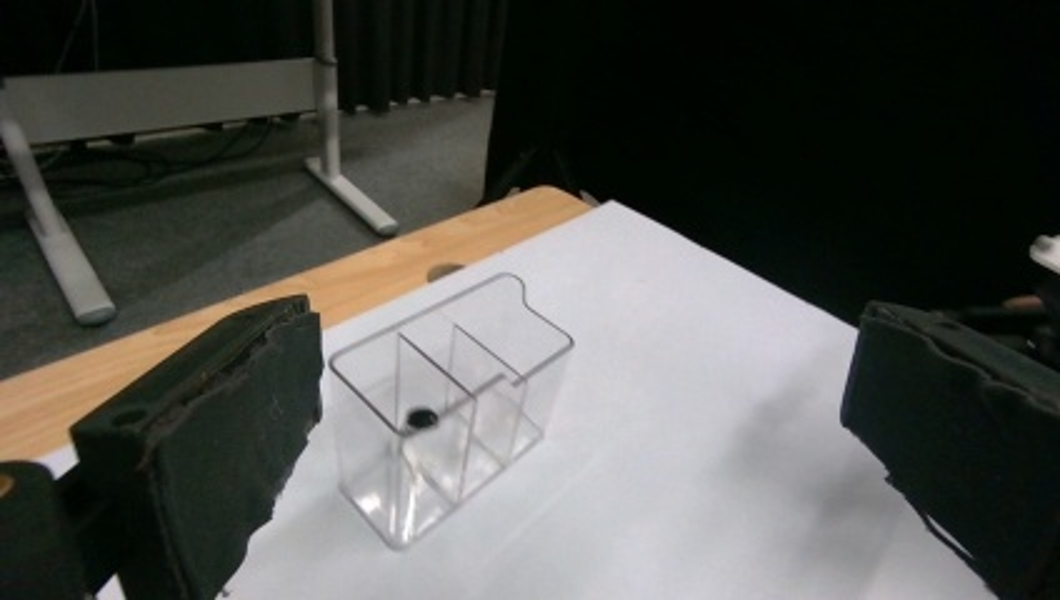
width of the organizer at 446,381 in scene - 5.7 in
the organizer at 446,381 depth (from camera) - 11.8 in
